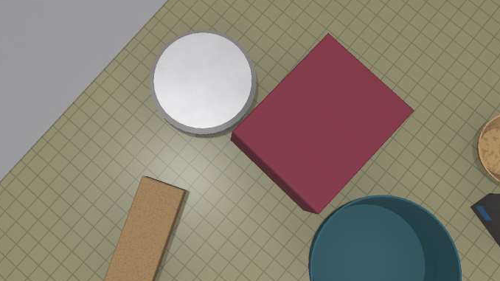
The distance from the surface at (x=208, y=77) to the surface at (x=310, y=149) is 98 millimeters.
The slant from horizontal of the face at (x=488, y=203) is 90°.
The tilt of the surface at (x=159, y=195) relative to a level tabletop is 0°.
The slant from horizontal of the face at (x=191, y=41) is 0°.
